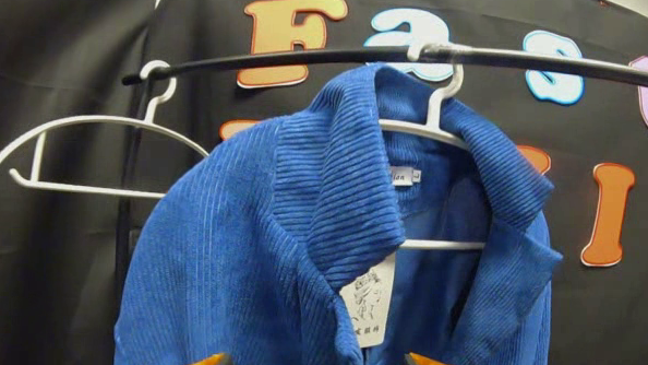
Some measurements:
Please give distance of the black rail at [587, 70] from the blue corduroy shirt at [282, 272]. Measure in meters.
0.306 m
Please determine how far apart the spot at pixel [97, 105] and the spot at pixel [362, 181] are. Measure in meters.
0.840 m
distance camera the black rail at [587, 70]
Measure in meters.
0.224 m
